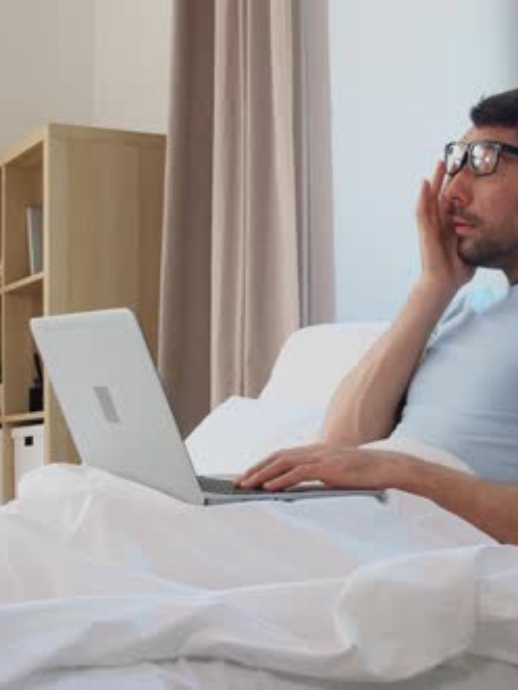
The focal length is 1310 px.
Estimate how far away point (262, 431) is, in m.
2.10
